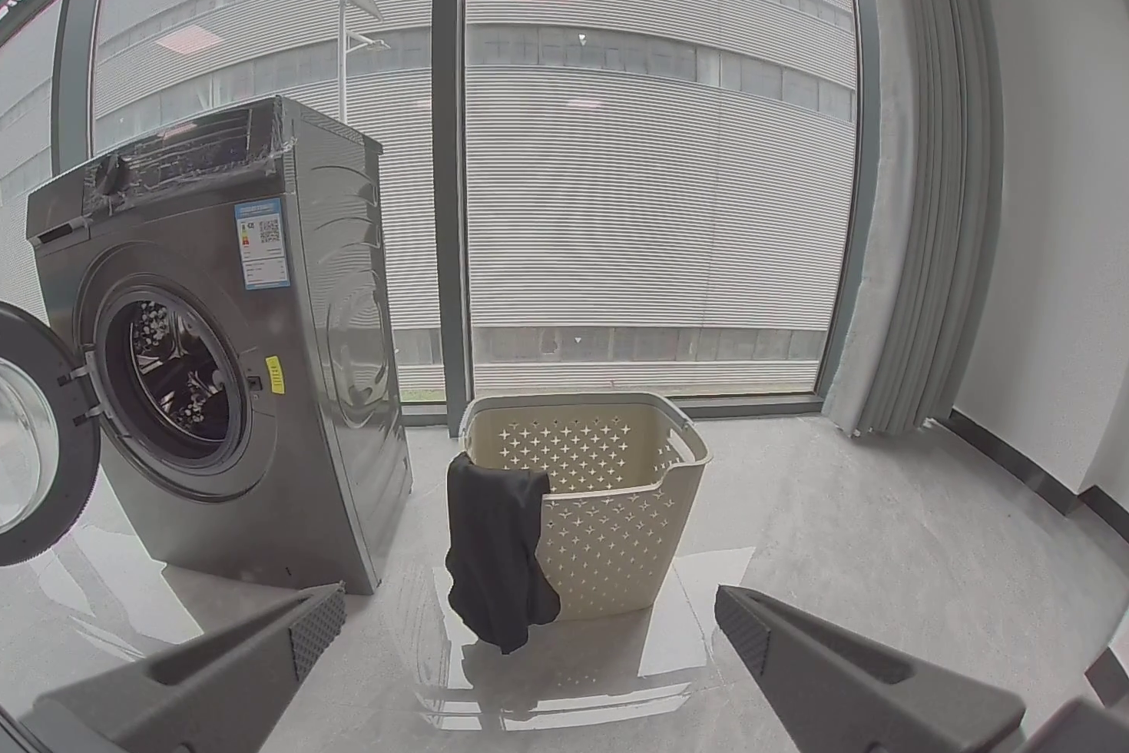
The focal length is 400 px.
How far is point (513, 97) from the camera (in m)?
1.01
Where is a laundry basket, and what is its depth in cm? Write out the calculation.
Location: (624, 461)
Edge pixels: (582, 392), (592, 616)
Size in the image = √((592 − 582)² + (616 − 392)²) = 224 px
Physical size ≈ 41.3 cm
Depth = focal length × physical size ÷ size in the image = 400 × 41.3 ÷ 224 = 73.8 cm
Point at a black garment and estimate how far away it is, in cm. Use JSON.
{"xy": [501, 592], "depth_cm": 51.8}
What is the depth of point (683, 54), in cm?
95.9
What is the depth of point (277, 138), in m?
0.38
